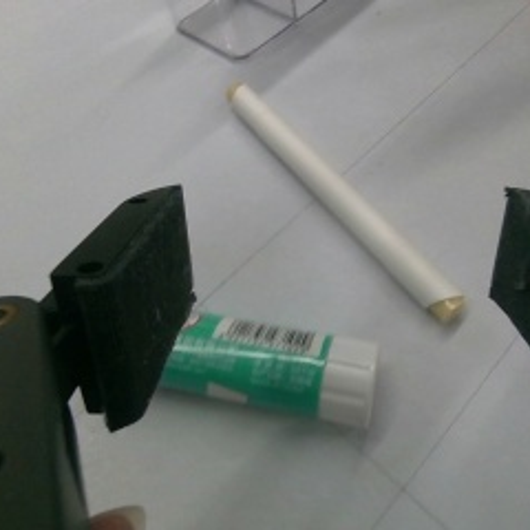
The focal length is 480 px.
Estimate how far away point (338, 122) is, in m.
0.219
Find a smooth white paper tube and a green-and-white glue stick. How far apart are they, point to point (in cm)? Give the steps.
Smooth white paper tube: pixel (341, 204), depth ≈ 18.3 cm
Green-and-white glue stick: pixel (279, 365), depth ≈ 13.7 cm
Offset across the image ≈ 5.6 cm
Depth offset = 18.3 − 13.7 = 4.6 cm
Straight-line distance = √(offset across the image² + depth offset²) = √(5.6² + 4.6²) = 7.2 cm
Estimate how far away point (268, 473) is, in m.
0.145
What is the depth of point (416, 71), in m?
0.232
